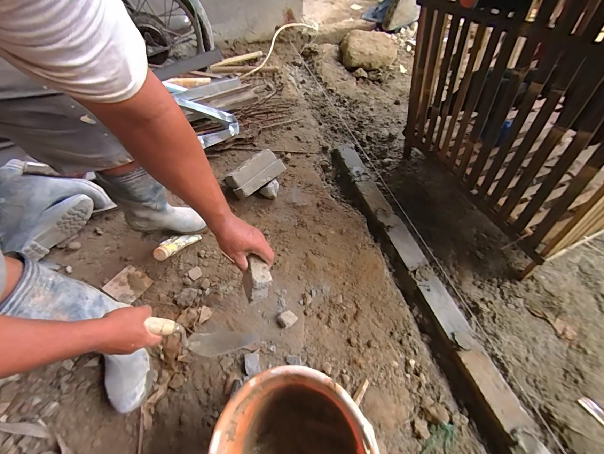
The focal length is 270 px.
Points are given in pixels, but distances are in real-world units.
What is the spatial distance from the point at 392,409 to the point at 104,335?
2.089 feet

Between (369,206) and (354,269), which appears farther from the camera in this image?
(369,206)

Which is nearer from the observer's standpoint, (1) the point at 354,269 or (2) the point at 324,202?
(1) the point at 354,269

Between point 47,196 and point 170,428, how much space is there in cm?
79.0

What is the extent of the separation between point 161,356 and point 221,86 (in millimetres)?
1070

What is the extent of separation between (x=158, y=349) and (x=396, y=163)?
1.141 meters

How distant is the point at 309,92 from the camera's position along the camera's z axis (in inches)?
60.68

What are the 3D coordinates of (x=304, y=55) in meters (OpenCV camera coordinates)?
(0.018, -1.055, 1.694)

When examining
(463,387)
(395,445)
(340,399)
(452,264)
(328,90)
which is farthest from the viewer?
(328,90)

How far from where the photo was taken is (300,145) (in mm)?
1239

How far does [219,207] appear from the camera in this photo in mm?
492

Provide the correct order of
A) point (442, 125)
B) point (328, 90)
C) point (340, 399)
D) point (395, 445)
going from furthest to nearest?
point (328, 90) > point (442, 125) > point (395, 445) > point (340, 399)

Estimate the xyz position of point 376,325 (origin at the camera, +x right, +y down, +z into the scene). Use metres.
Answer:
(0.215, 0.281, 0.785)

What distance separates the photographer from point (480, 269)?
89.9cm

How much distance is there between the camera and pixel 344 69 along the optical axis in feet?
5.193

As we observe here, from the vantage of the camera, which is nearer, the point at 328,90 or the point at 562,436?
the point at 562,436

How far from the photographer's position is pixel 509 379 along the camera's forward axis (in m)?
0.737

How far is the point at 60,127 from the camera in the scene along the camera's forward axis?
0.471 m

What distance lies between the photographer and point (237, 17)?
1520mm

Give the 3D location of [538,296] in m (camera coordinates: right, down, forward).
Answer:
(0.717, 0.212, 0.832)

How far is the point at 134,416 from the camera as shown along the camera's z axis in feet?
2.194

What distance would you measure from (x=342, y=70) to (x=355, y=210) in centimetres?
100.0

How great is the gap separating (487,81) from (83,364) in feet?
4.621
